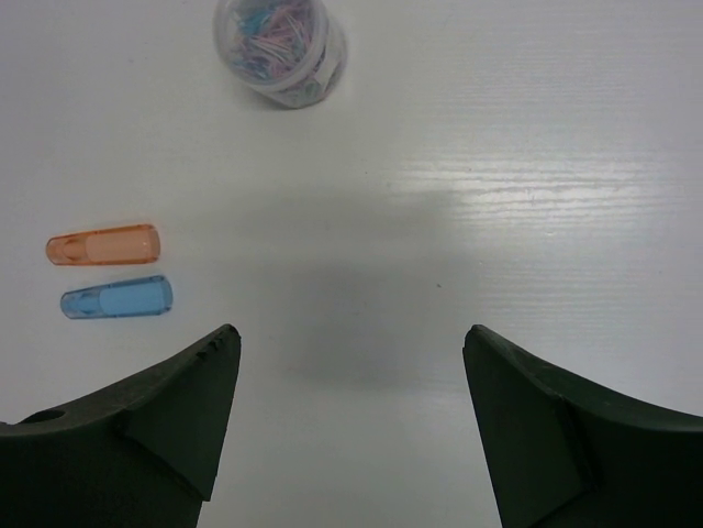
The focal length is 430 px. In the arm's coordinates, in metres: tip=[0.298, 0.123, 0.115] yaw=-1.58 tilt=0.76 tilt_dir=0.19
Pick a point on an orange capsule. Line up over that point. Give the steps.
Orange capsule: at (133, 244)
Spot straight below the gripper: (390, 283)
Error right in the image ~ -0.171 m
Error up in the image ~ 0.026 m
Image right, in the arm's axes = (cos(yaw), sin(yaw)) = (cos(-1.58), sin(-1.58)) = (-0.009, -1.000)
Image up, in the arm's axes = (-sin(yaw), cos(yaw)) = (1.000, -0.009)
Move = error right * image right + error up * image up = -0.171 * (-0.009, -1.000) + 0.026 * (1.000, -0.009) = (0.028, 0.171) m
New position = tip + move = (0.298, 0.123) + (0.028, 0.171) = (0.326, 0.294) m
Distance to move = sqrt(0.028**2 + 0.171**2) = 0.173 m
Already lined up (within 0.02 m)? 0.173 >= 0.02, so no
